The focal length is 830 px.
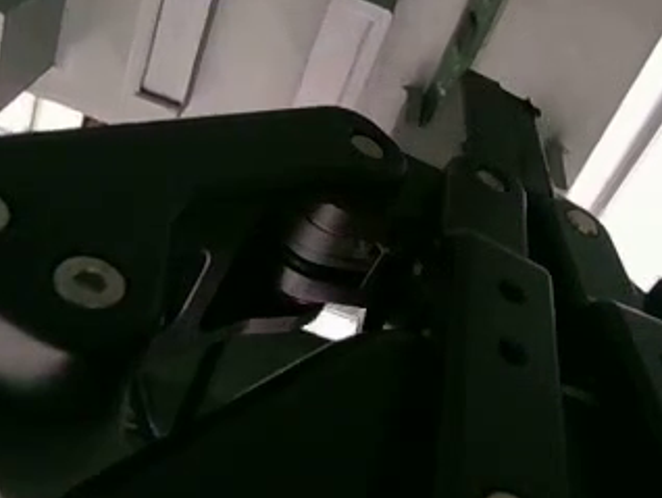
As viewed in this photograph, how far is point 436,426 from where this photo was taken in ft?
0.248

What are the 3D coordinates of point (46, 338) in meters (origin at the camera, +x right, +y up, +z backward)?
(-0.023, -0.007, -0.072)

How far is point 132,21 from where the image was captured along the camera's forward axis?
24.3 centimetres

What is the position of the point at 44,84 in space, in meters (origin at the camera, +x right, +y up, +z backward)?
(-0.088, 0.051, -0.262)

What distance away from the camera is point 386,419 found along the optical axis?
0.081 m

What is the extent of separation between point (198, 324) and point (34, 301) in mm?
32

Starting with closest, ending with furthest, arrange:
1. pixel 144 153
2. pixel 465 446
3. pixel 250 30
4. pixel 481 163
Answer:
pixel 465 446
pixel 144 153
pixel 481 163
pixel 250 30

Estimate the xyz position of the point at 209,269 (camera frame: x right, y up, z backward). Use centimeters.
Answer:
(-1.5, -0.2, -10.4)

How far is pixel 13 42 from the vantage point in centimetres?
21.8

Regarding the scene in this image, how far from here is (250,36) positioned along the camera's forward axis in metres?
0.239

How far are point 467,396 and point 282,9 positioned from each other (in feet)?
0.586

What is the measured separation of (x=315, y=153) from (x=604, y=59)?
0.148 meters

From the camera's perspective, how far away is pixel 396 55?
0.236m

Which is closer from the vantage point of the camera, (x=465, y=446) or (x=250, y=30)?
(x=465, y=446)

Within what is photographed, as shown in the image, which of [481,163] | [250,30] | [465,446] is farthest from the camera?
[250,30]

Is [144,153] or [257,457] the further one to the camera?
[144,153]

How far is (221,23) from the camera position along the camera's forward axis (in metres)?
0.239

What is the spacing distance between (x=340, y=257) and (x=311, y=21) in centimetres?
13.5

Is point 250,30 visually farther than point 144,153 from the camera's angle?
Yes

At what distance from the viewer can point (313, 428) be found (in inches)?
3.05

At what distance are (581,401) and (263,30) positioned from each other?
17.1cm

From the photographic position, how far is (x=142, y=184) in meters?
0.091
